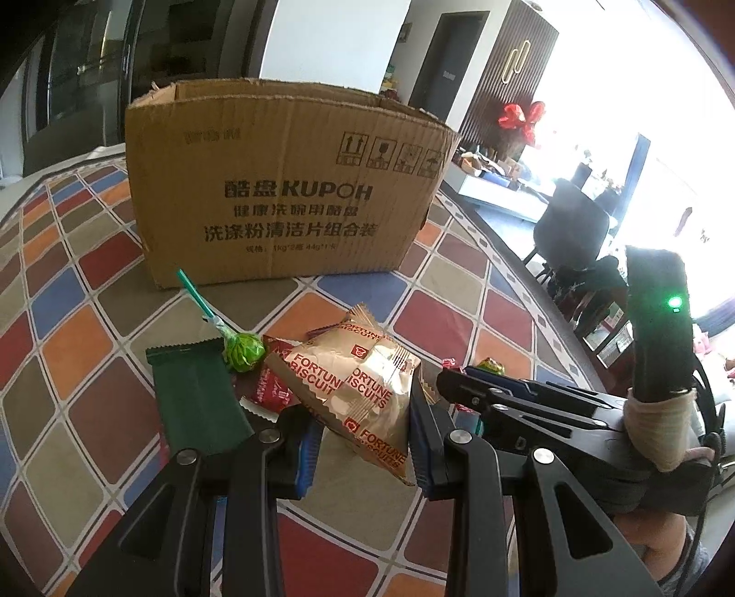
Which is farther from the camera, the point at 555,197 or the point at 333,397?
the point at 555,197

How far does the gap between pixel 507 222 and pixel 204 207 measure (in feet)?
9.93

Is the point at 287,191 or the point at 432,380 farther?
the point at 432,380

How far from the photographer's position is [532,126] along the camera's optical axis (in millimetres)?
1867

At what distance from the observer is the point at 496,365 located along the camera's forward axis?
0.665 feet

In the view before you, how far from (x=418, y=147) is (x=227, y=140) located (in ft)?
0.41

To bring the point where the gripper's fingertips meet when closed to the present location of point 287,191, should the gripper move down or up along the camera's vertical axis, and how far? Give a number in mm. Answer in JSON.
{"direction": "up", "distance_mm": 114}

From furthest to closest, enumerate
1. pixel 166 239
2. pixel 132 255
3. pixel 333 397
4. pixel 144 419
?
1. pixel 132 255
2. pixel 166 239
3. pixel 144 419
4. pixel 333 397

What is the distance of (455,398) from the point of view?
0.519ft

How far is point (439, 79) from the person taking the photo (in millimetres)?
2278

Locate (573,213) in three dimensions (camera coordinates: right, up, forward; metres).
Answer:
(0.946, 0.444, 0.959)

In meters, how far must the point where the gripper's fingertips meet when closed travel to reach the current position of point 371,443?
0.04

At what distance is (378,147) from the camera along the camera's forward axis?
0.16 metres

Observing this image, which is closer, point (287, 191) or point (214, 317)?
point (214, 317)

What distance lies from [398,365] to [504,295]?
0.26m

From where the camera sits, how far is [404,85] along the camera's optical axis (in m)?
2.71

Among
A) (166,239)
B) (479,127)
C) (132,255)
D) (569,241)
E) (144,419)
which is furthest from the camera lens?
(479,127)

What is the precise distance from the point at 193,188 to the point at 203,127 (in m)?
0.04

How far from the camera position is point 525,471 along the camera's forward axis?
6.5cm

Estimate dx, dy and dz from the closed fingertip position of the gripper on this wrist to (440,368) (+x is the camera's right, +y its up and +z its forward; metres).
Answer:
(0.061, -0.011, 0.086)

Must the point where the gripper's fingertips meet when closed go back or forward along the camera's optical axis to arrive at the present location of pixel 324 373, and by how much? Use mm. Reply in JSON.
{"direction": "back", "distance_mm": 37}

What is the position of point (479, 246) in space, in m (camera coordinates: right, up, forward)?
(0.169, 0.096, 0.380)

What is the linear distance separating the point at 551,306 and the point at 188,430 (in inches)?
16.46

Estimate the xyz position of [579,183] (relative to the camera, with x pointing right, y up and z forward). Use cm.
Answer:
(266.9, 158.4, 245.6)

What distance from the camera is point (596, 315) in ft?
1.50

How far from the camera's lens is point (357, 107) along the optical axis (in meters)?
0.14

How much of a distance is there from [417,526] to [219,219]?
23.2cm
